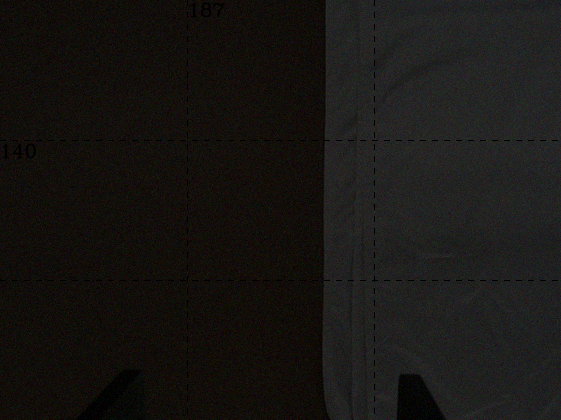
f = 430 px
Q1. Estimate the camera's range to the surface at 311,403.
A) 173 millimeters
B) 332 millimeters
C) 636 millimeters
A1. C

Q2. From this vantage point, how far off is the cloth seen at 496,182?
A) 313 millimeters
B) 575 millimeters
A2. B

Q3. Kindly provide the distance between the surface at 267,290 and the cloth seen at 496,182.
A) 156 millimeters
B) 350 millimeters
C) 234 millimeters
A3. B

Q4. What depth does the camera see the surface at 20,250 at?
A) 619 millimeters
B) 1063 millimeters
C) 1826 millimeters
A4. A

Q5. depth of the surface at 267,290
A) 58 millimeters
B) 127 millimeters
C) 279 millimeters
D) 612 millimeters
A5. D

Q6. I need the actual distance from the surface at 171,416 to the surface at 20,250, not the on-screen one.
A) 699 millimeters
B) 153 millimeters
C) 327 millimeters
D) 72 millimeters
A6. C

